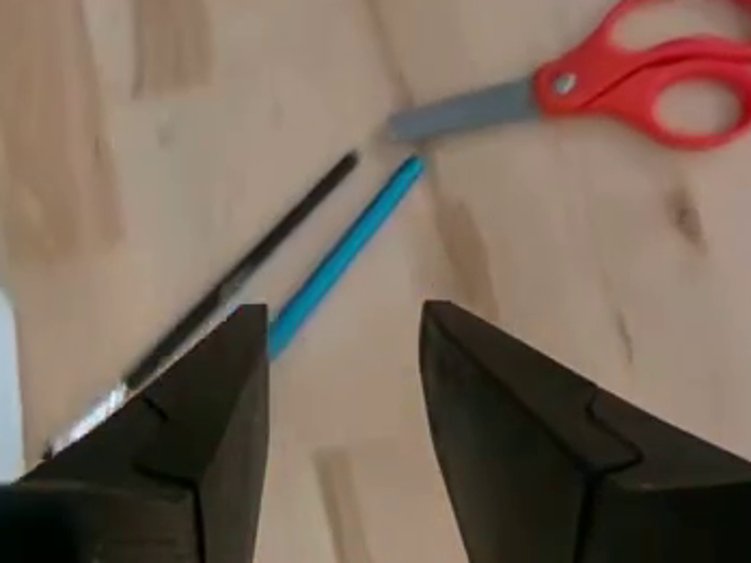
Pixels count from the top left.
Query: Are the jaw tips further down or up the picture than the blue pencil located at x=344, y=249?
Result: down
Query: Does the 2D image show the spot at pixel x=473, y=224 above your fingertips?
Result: yes
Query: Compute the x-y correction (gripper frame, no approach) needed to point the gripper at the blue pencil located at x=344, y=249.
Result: 0.7 centimetres to the right, 3.0 centimetres down
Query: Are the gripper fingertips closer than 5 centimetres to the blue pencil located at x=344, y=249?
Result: no
